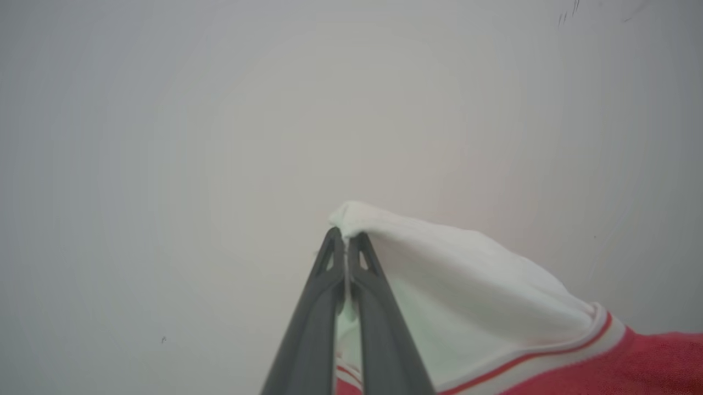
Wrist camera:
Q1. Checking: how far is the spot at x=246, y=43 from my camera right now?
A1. It's 281 millimetres away.

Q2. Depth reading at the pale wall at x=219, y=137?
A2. I'd estimate 294 millimetres.

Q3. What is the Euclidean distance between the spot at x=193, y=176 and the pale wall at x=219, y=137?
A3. It comes to 54 millimetres.

